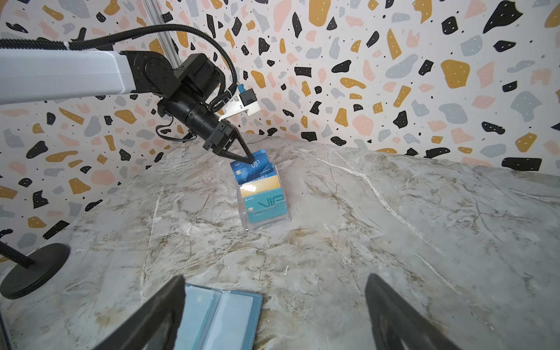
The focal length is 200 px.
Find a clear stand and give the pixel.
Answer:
(266,224)

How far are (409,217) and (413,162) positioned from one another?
17.7 centimetres

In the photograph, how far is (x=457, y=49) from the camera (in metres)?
0.385

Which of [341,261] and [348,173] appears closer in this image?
[341,261]

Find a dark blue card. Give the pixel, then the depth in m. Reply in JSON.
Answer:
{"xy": [253, 170], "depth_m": 0.450}

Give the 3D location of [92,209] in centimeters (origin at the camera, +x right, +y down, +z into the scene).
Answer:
(-54.1, 10.1, 58.0)

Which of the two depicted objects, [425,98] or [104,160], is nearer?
[425,98]

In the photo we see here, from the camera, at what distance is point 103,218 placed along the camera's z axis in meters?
0.537

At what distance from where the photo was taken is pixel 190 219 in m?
0.480

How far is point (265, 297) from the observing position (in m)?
0.320

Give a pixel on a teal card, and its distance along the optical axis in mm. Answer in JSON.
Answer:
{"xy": [265, 206], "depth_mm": 426}

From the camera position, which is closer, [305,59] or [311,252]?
[311,252]

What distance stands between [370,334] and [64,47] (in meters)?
0.553

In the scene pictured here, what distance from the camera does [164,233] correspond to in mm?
461

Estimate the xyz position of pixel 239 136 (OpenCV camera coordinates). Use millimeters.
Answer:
(-77, -72, 414)

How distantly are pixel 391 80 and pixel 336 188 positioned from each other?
277 mm

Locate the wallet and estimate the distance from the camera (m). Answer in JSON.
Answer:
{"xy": [224, 321], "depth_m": 0.295}

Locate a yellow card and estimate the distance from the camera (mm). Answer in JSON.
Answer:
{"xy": [260, 186], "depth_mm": 442}

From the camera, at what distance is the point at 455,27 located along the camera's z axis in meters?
0.372

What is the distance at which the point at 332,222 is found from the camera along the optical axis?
0.403 meters

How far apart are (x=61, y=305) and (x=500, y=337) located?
2.285 ft

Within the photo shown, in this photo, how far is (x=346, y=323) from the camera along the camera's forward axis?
276 mm
